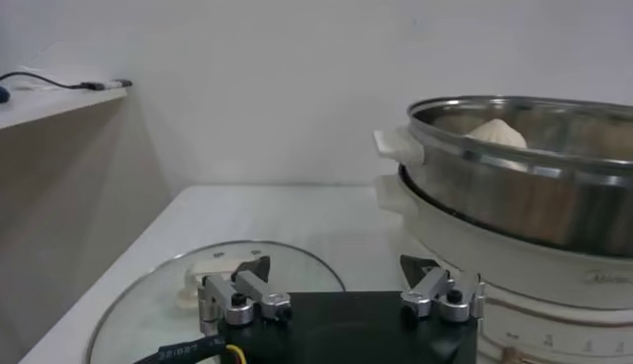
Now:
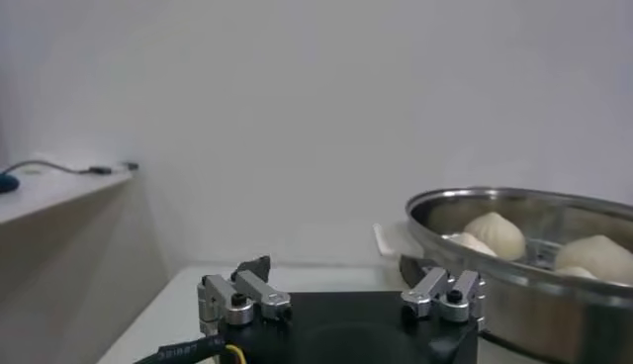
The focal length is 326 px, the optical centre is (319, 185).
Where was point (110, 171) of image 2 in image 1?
[103, 87]
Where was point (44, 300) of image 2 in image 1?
[55, 219]
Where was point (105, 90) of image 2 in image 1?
out of view
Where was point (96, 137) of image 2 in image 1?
[83, 52]
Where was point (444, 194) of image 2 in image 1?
[448, 102]
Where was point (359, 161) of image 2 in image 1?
[361, 76]
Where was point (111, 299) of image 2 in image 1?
[119, 218]
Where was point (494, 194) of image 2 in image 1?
[498, 103]
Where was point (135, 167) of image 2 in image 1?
[129, 84]
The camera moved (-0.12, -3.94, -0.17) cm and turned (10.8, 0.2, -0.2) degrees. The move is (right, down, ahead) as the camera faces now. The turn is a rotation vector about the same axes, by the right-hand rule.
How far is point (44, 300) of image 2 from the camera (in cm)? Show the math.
Match in image 1: (55, 219)
Lens distortion: small
Corrected for the turn = (55, 219) rotated by (-10.8, -0.2, 0.2) degrees = (43, 282)
Parallax in y = 282 - 300 = -18 px
Pixels from centre = 282 - 185 = 97 px
Depth = (focal length * move down - pixels from centre * move ahead) / parallax = (326 * (-3.94) - 97 * (-0.17)) / (-18) = (-1284.44 - (-16.49)) / (-18) = -1267.95 / (-18) = 70.4 cm
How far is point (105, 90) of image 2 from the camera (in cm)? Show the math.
Match in image 1: out of view, so can't triangulate
Estimated depth ~ 63.0 cm
